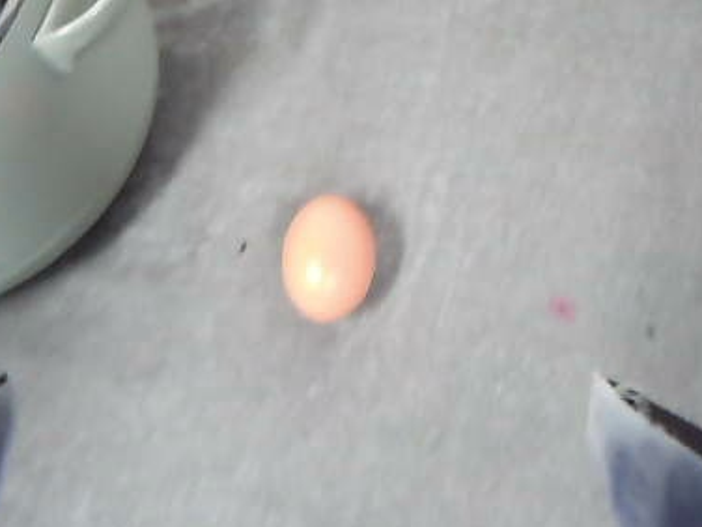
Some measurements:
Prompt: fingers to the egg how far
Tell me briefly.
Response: About 9.8in.

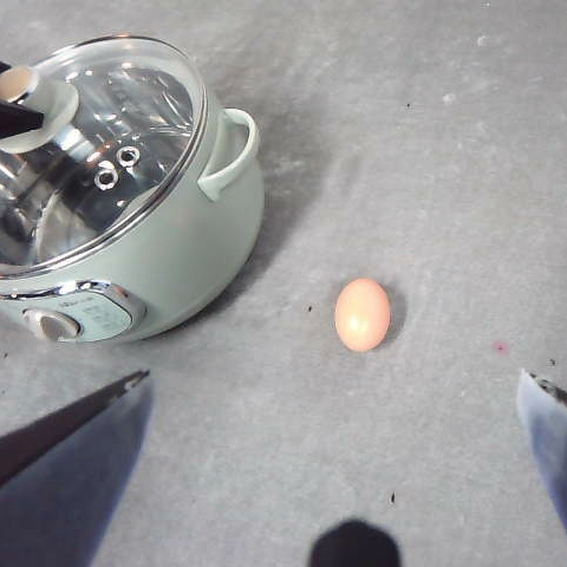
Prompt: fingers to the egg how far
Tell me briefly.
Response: About 10.8in.

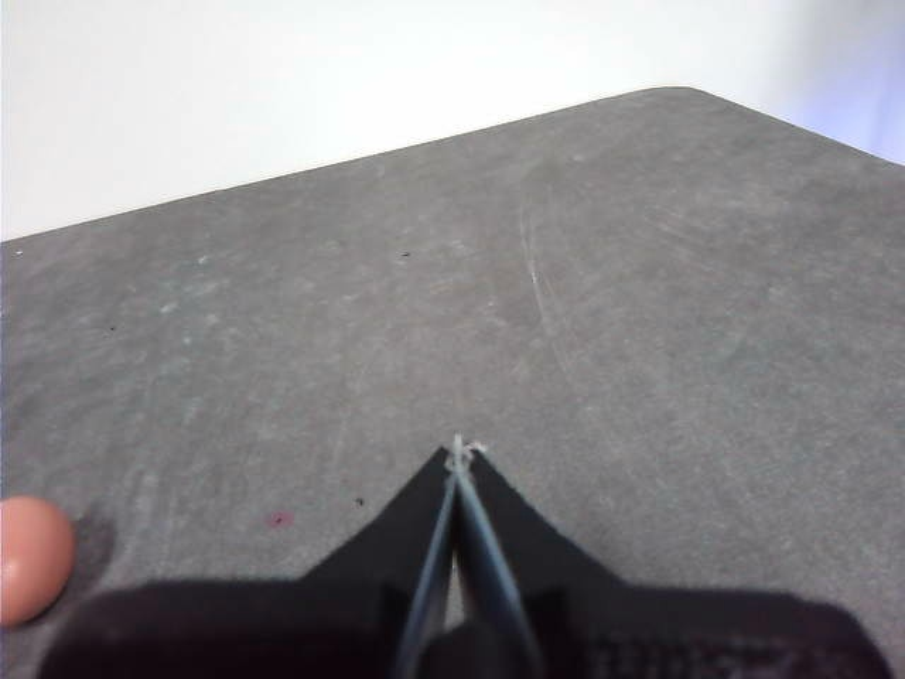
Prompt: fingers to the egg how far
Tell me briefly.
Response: About 9.1in.

